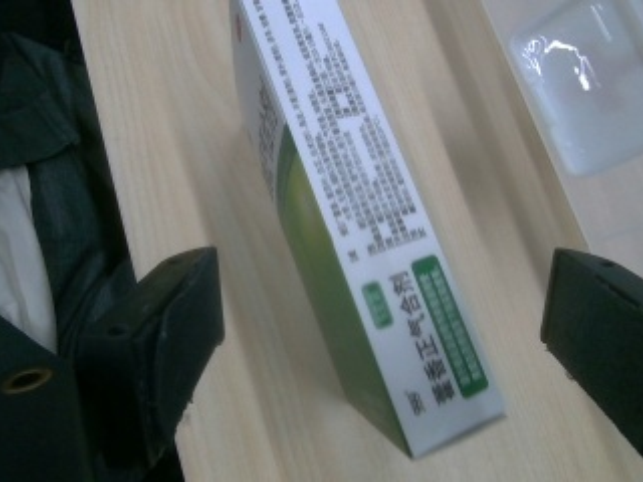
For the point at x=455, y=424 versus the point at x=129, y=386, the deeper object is the point at x=455, y=424.
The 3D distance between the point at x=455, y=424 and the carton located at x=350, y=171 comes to 0.069 metres.
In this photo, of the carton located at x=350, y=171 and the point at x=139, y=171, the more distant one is the point at x=139, y=171.
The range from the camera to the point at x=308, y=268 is 0.165 metres.
